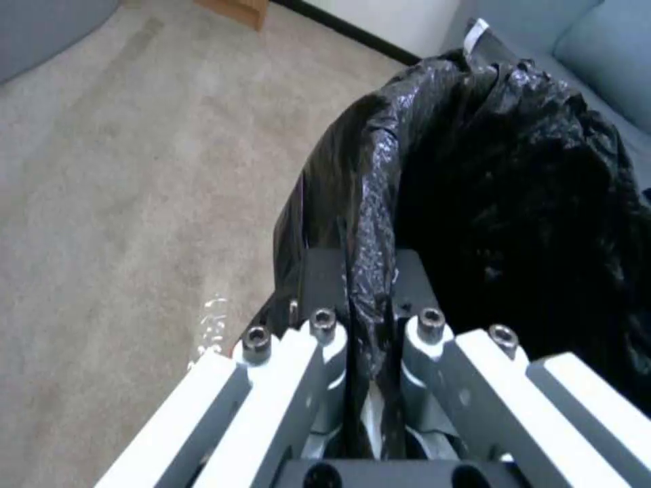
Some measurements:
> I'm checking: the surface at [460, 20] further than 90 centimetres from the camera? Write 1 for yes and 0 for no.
1
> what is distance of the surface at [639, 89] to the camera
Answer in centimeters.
105.5 centimetres
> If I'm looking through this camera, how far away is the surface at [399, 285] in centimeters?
9.8 centimetres
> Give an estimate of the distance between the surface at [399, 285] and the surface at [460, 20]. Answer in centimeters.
165.0 centimetres
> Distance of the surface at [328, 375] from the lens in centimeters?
8.1 centimetres
